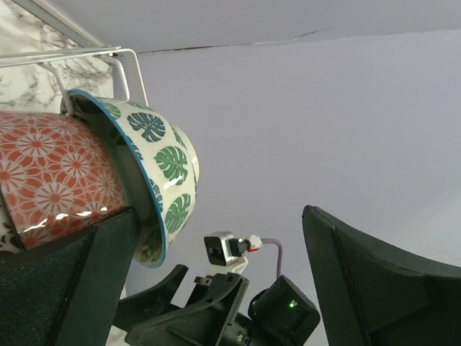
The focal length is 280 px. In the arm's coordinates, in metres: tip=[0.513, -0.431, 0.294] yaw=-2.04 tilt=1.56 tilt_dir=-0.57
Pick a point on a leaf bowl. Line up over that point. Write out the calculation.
Leaf bowl: at (153, 154)
Going straight down, the gripper lands at: (172, 214)
Gap right in the image ≈ -0.024 m
Gap up in the image ≈ 0.021 m
Image right, in the arm's axes = (cos(yaw), sin(yaw)) = (cos(-2.04), sin(-2.04)) = (-0.452, -0.892)
Image up, in the arm's axes = (-sin(yaw), cos(yaw)) = (0.892, -0.452)
Move = gap right · image right + gap up · image up = -0.024 · (-0.452, -0.892) + 0.021 · (0.892, -0.452) = (0.030, 0.012) m
Goal = tip + move = (0.513, -0.431) + (0.030, 0.012) = (0.543, -0.419) m
Distance to move = √(0.030² + 0.012²) = 0.032 m
Already lined up (within 0.02 m)? 0.032 ≥ 0.02, so no
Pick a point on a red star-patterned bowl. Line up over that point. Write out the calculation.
Red star-patterned bowl: at (60, 184)
Going straight down, the gripper lands at: (172, 214)
Gap right in the image ≈ -0.040 m
Gap up in the image ≈ -0.003 m
Image right, in the arm's axes = (cos(yaw), sin(yaw)) = (cos(-2.04), sin(-2.04)) = (-0.452, -0.892)
Image up, in the arm's axes = (-sin(yaw), cos(yaw)) = (0.892, -0.452)
Move = gap right · image right + gap up · image up = -0.040 · (-0.452, -0.892) + (-0.003) · (0.892, -0.452) = (0.015, 0.037) m
Goal = tip + move = (0.513, -0.431) + (0.015, 0.037) = (0.528, -0.394) m
Distance to move = √(0.015² + 0.037²) = 0.040 m
Already lined up (within 0.02 m)? 0.040 ≥ 0.02, so no
